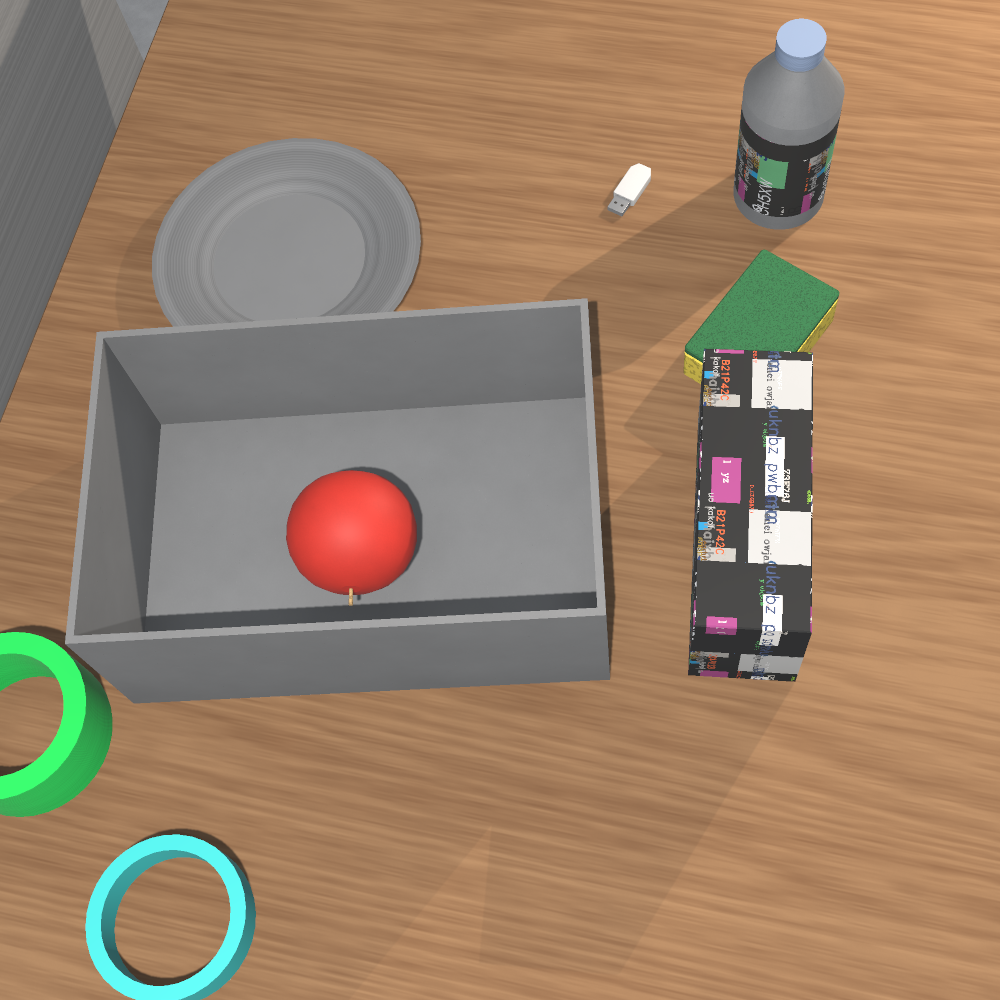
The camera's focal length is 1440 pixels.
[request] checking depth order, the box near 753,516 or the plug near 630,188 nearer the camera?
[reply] The box.
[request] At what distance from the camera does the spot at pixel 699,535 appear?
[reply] 822 mm.
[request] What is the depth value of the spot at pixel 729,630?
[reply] 802 mm.
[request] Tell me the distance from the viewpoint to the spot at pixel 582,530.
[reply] 928 mm.
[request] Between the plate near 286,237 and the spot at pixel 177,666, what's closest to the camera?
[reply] The spot at pixel 177,666.
